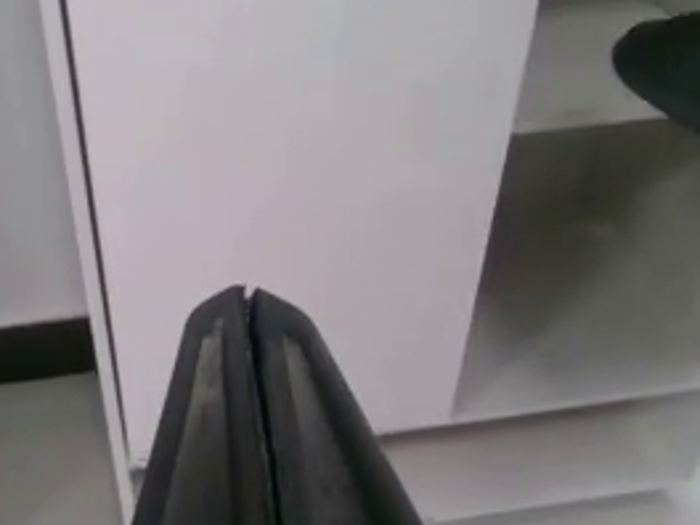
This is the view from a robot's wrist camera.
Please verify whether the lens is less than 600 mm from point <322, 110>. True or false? true
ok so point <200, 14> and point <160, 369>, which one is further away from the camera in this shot point <160, 369>
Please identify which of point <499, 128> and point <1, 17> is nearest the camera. point <499, 128>
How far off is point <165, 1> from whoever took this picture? 298 mm
